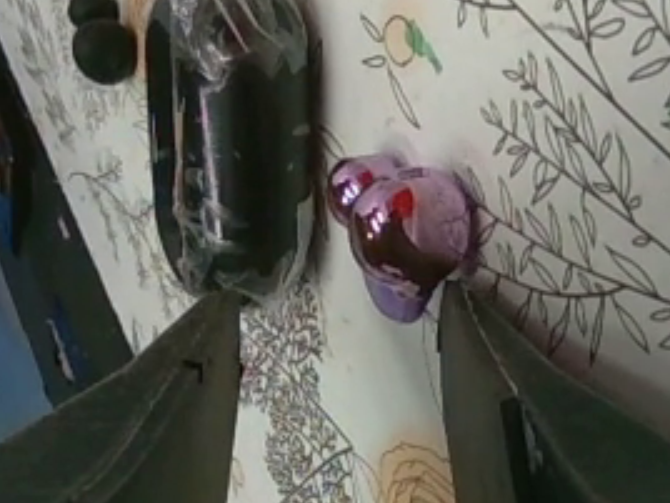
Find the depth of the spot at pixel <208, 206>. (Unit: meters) 0.175m from the camera.
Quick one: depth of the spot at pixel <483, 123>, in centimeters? Roughly 14.0cm.
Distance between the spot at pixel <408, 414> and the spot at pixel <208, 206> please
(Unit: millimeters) Roughly 51mm.
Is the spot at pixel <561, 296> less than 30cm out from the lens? Yes
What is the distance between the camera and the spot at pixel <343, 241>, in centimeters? Depth: 18.2cm.
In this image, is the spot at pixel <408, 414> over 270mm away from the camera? No
